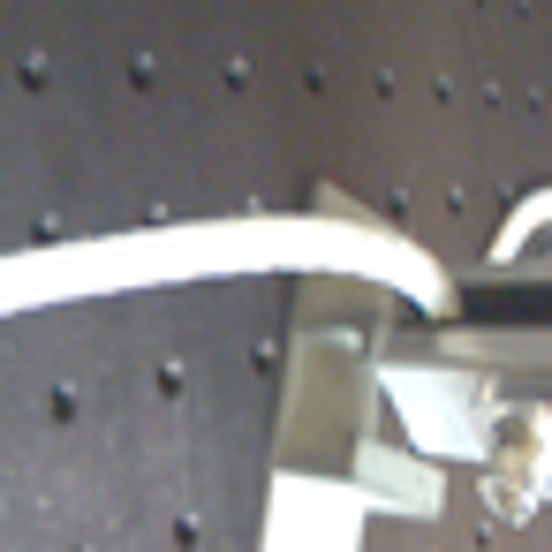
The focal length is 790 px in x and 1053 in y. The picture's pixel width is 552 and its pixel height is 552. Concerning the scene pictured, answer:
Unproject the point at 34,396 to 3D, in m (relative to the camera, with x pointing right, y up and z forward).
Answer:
(-0.045, -0.017, 0.142)

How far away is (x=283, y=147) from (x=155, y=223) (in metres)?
0.04

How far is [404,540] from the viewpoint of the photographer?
198 millimetres

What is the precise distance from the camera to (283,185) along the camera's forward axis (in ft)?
0.60

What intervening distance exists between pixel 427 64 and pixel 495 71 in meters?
0.03

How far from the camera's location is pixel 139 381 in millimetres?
156

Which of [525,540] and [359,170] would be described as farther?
[525,540]

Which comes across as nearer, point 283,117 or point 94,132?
point 94,132

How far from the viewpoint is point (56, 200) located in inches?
5.83

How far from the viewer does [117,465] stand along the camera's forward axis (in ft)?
0.50

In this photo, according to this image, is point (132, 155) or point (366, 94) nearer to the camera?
point (132, 155)

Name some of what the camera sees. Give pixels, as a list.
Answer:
- cable (117,260)

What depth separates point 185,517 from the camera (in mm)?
160

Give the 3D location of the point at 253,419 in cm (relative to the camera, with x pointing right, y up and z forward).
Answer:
(-0.5, -2.4, 17.2)

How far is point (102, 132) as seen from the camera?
0.15 meters

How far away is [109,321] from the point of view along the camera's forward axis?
15.3cm

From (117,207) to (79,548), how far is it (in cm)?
5.1

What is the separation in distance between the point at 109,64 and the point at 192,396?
0.178ft
